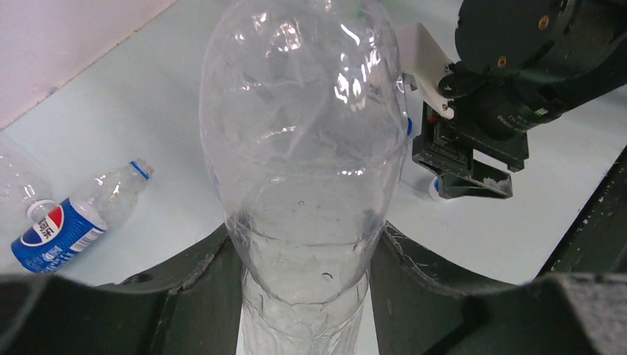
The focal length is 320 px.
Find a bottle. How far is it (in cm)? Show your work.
Pixel: (97, 208)
Edges: (71, 195), (100, 235)
Apparent size = √((100 - 71)² + (235 - 195)²) = 49 px
Physical size ≈ 5.9 cm
Distance = focal length · physical size / apparent size = 320 · 5.9 / 49 = 38.5 cm
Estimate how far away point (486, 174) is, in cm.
26.0
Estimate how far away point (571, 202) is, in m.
0.348
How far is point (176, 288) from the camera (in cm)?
6.2
